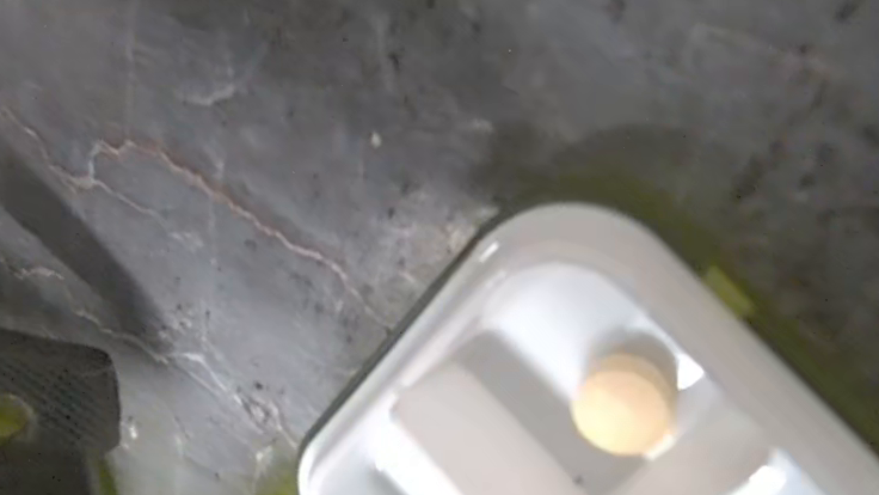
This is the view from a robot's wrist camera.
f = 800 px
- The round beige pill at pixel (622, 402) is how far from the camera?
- 9.5 cm
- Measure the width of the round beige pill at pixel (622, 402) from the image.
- 1.2 cm
